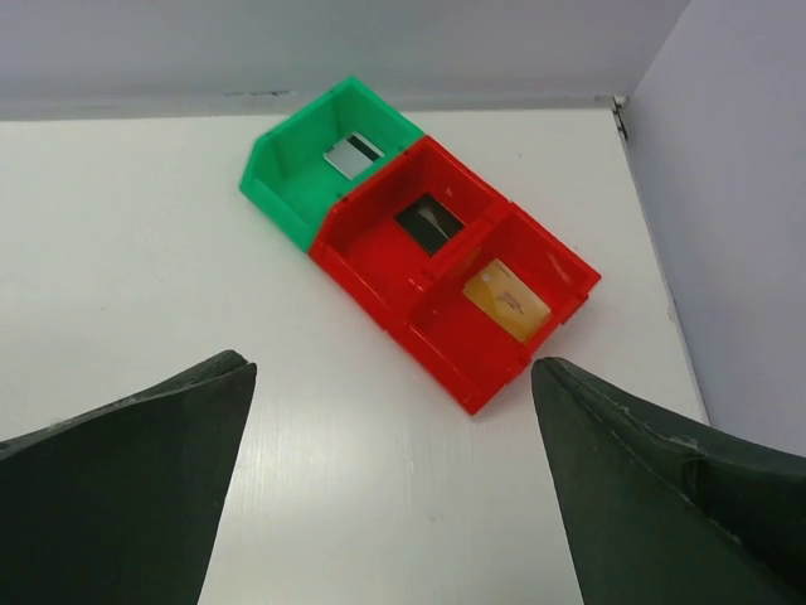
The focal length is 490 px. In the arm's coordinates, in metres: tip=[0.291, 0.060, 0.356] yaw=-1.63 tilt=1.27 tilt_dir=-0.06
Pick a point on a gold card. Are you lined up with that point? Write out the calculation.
Gold card: at (496, 290)
Where the gripper would land if lowered straight down: (390, 463)
Offset right in the image ≈ 0.115 m
Offset up in the image ≈ 0.183 m
Image right, in the arm's axes = (cos(yaw), sin(yaw)) = (cos(-1.63), sin(-1.63)) = (-0.059, -0.998)
Image up, in the arm's axes = (-sin(yaw), cos(yaw)) = (0.998, -0.059)
Move = offset right · image right + offset up · image up = 0.115 · (-0.059, -0.998) + 0.183 · (0.998, -0.059) = (0.176, -0.126) m
Target = tip + move = (0.291, 0.060) + (0.176, -0.126) = (0.467, -0.066) m
Distance to move = √(0.176² + (-0.126)²) = 0.216 m
Lined up (within 0.02 m)? 0.216 ≥ 0.02, so no
